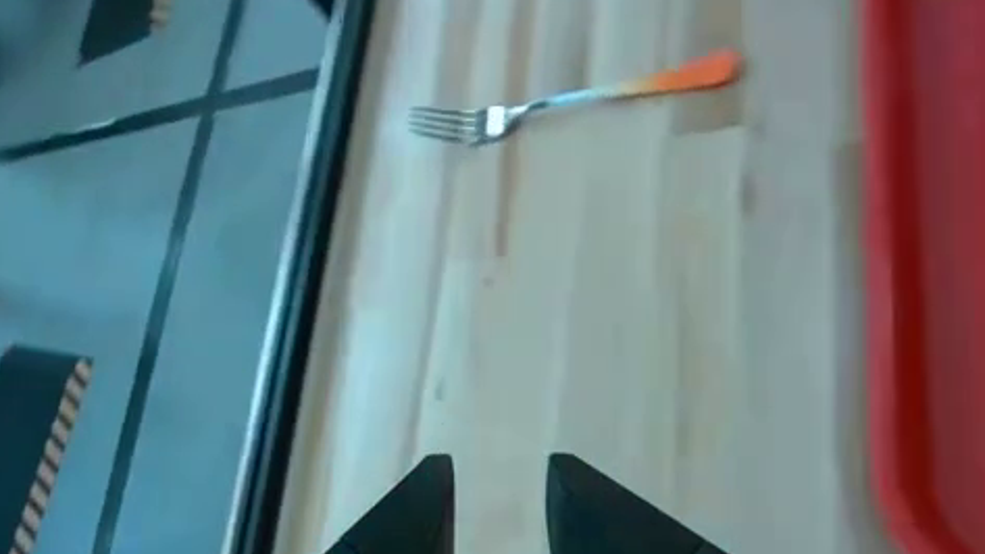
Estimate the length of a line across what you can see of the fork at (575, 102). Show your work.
Real size: about 21.5 cm
Edge pixels: (414, 132), (738, 72)
Size in the image = sqrt((738 - 414)^2 + (132 - 72)^2) = 330 px
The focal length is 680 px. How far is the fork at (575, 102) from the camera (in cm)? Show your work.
Depth = focal length * real size / size in the image = 680 * 21.5 / 330 = 44.3 cm
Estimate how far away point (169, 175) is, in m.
2.137
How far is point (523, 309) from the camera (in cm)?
40.8
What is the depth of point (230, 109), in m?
2.082
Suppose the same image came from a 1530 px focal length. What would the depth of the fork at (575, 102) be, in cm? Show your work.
Depth = focal length * real size / size in the image = 1530 * 21.5 / 330 = 99.7 cm
